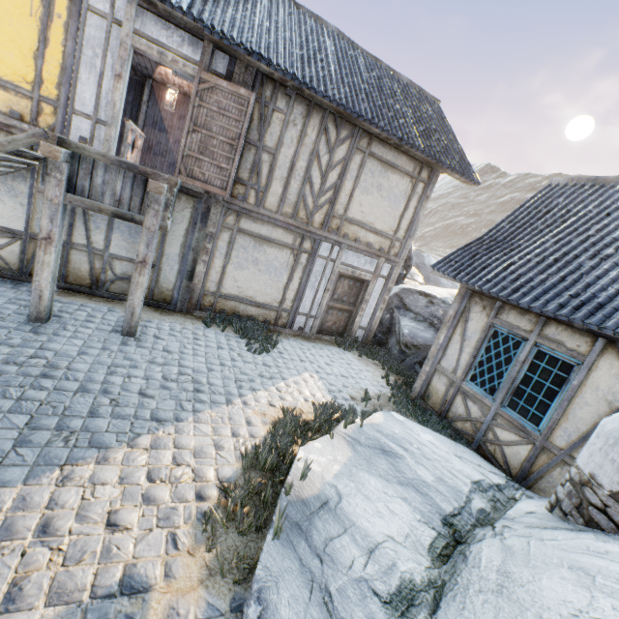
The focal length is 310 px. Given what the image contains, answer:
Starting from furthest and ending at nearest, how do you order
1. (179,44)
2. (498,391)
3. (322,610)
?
(179,44)
(498,391)
(322,610)

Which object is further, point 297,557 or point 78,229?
point 78,229

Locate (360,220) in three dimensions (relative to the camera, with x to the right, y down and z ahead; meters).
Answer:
(1.44, -2.53, 8.76)

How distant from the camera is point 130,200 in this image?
5.25 m

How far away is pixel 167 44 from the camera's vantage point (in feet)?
20.1

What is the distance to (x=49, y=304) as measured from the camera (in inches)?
210

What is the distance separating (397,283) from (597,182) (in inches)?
275

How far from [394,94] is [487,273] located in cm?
670

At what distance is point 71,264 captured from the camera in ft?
22.2

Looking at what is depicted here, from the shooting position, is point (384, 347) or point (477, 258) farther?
point (384, 347)

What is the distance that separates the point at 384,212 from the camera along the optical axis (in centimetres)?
893

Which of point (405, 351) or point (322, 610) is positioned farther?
point (405, 351)

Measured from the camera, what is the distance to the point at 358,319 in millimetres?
9812

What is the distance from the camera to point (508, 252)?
21.0ft

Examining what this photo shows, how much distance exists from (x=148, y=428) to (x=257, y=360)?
3.05m

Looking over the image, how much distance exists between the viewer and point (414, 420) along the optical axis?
6.59m

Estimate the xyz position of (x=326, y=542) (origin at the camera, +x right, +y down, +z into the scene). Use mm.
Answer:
(152, 2095, 2787)

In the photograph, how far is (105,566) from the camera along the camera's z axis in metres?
2.44

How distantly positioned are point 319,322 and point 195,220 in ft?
14.6

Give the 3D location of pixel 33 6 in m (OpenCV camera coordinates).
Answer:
(-4.79, -5.25, 5.36)

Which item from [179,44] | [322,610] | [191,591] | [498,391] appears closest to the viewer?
[322,610]

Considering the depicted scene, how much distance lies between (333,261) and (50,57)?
707cm

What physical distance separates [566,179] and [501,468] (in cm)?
677
